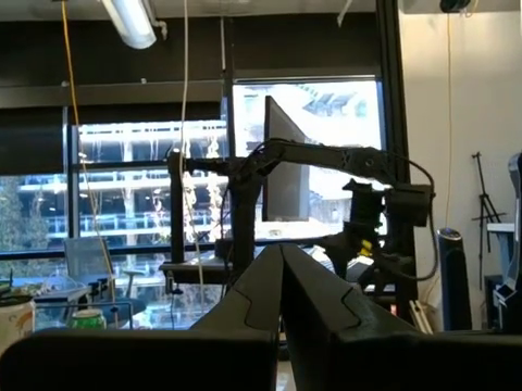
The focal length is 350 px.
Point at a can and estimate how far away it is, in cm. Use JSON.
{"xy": [88, 319], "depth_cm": 65.0}
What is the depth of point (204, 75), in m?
3.489
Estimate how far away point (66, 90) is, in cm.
323.5
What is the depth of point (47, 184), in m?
3.221
